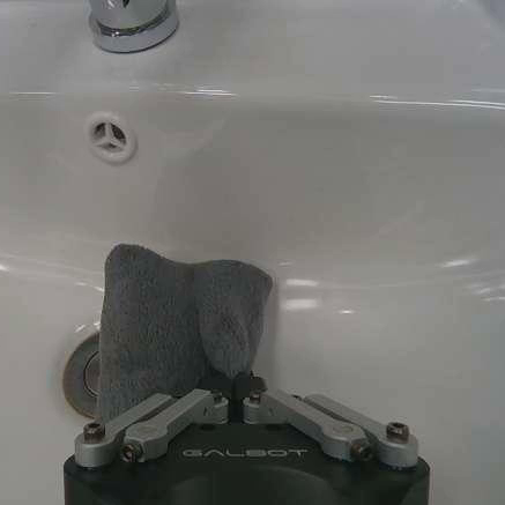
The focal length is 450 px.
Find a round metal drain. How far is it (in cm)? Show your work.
Position in the image: (111, 138)
Endpoints: (111, 113), (111, 162)
Apparent span = 162 − 113 = 49 px
Actual span ≈ 2.6 cm
Distance from the camera = focal length × actual span / apparent span = 450 × 2.6 / 49 = 23.9 cm
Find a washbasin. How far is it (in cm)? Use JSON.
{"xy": [378, 150], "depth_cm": 20.7}
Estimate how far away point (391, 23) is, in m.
0.226
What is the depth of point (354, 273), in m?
0.248
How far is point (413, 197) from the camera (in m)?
0.216
